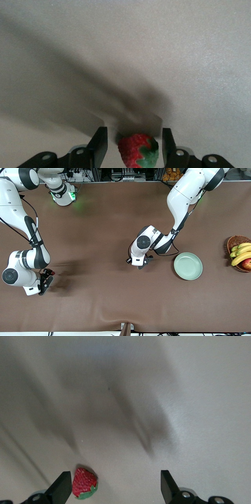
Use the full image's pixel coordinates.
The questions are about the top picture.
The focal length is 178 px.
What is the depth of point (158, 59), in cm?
14.1
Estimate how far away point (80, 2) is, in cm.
12.6
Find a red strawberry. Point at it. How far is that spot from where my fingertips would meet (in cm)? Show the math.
Where the fingertips would meet: at (134, 143), depth ≈ 16.4 cm
Red strawberry: at (137, 152), depth ≈ 13.5 cm
Forward = object depth - fingertip depth = 13.5 - 16.4 = -2.9 cm
Right of the fingertips ≈ 0.4 cm
Down from the fingertips ≈ -0.4 cm
Straight-line distance = √(forward² + right² + down²) = √((-2.9)² + 0.4² + (-0.4)²) = 3.0 cm
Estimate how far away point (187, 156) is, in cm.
11.2
